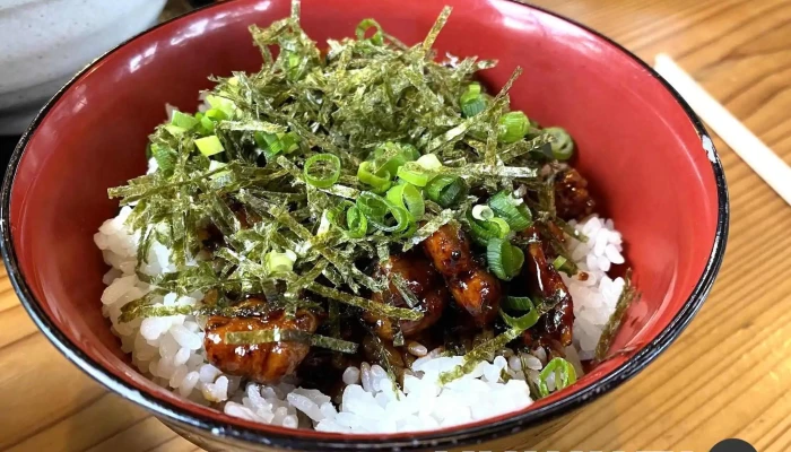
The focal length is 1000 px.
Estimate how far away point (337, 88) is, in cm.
20.8
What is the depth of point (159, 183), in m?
0.196
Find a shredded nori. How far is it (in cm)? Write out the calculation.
Pixel: (616, 318)
Edge pixels: (597, 362), (631, 270)
Size in the image = √((631 − 597)² + (362 − 270)²) = 98 px
Actual size ≈ 1.9 cm
Depth = focal length × actual size / size in the image = 1000 × 1.9 / 98 = 19.4 cm
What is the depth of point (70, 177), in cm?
19.6
